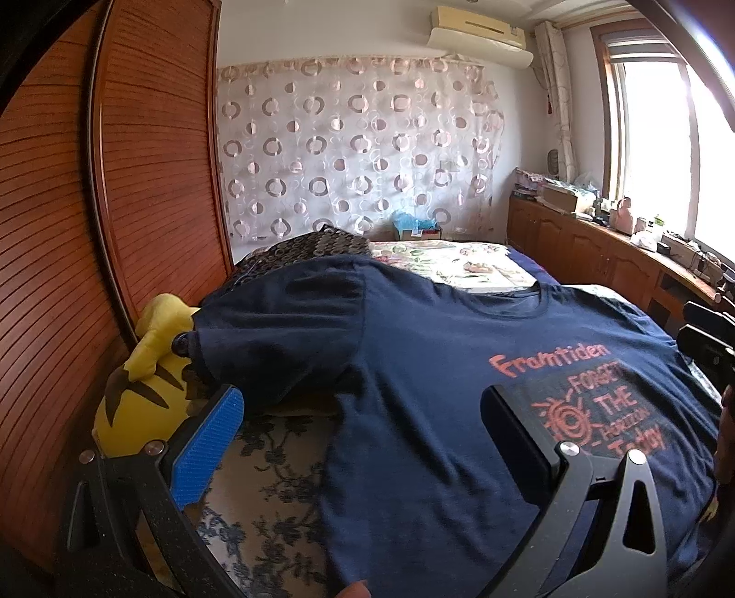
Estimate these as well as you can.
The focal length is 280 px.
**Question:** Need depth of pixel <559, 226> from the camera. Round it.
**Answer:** 59 inches

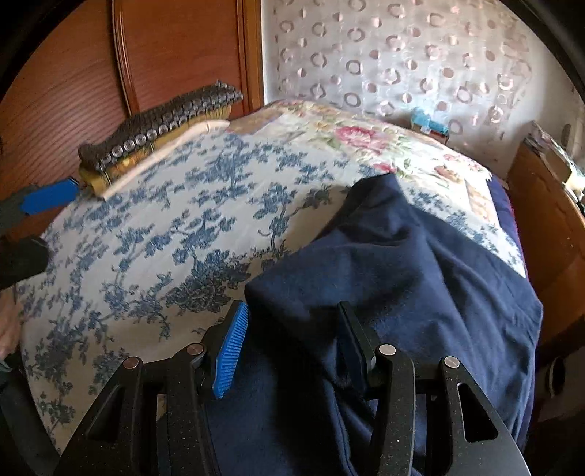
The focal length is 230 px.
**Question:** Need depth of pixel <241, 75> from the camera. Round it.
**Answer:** 37 inches

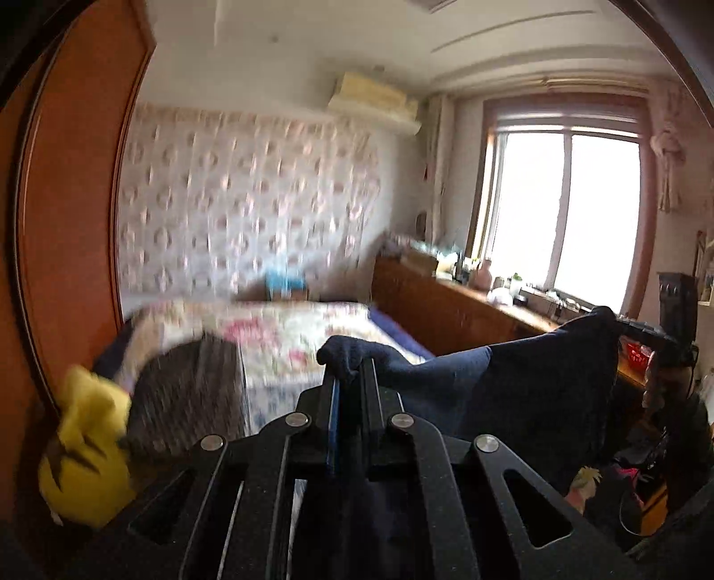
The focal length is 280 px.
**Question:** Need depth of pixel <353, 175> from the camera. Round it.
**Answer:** 85 inches

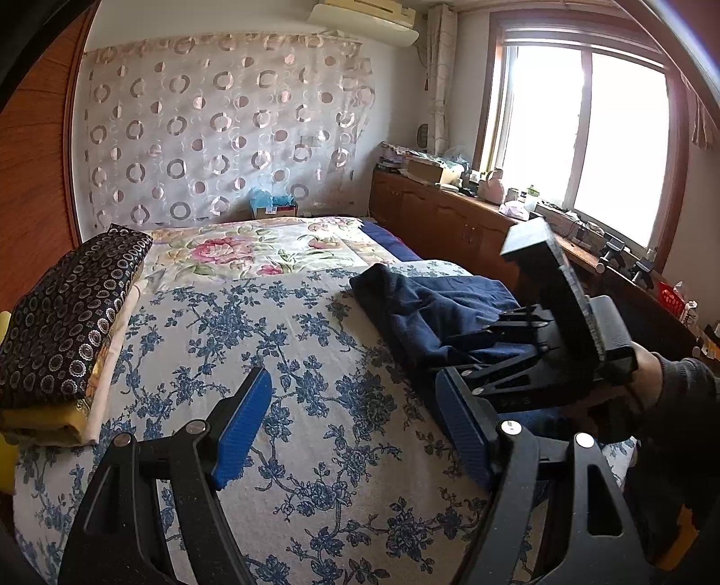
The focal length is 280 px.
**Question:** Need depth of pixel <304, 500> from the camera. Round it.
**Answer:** 6 inches

